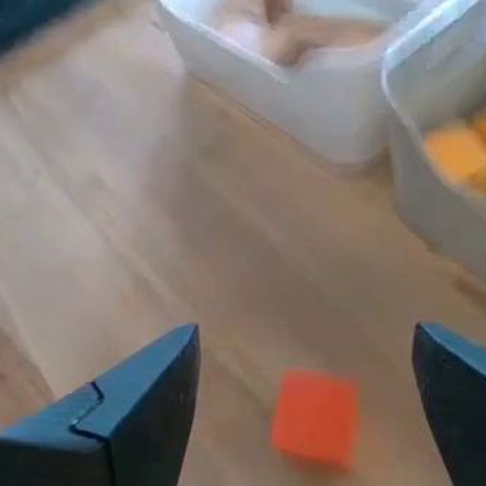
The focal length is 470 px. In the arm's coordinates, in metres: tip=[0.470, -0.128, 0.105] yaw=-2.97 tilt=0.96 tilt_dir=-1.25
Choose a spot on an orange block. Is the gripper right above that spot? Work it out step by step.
Orange block: pixel (313, 428)
Where the gripper would land: (339, 425)
Gap right in the picture ≈ -0.010 m
Gap up in the picture ≈ 0.000 m
Picture right, in the arm's axes = (cos(yaw), sin(yaw)) = (cos(-2.97), sin(-2.97)) = (-0.985, -0.171)
Picture up, in the arm's axes = (-sin(yaw), cos(yaw)) = (0.171, -0.985)
Move = gap right × picture right + gap up × picture up = -0.010 × (-0.985, -0.171) + 0.000 × (0.171, -0.985) = (0.010, 0.002) m
New position = tip + move = (0.470, -0.128) + (0.010, 0.002) = (0.480, -0.126) m
Length of the move = √(0.010² + 0.002²) = 0.010 m
Lined up (within 0.02 m)? 0.010 < 0.02, so yes
